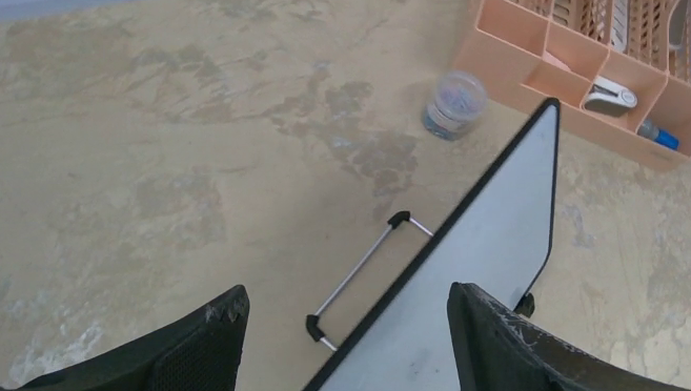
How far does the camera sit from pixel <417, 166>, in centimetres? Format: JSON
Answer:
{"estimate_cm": 50.5}
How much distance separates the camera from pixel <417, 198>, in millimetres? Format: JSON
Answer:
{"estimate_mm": 490}
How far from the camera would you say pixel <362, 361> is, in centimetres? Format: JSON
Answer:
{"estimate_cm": 23.9}
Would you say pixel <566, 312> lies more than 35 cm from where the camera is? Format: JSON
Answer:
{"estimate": true}
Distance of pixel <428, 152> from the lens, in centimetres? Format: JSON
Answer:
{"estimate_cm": 51.5}
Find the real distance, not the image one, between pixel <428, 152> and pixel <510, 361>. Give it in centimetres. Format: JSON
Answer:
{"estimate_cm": 43.9}
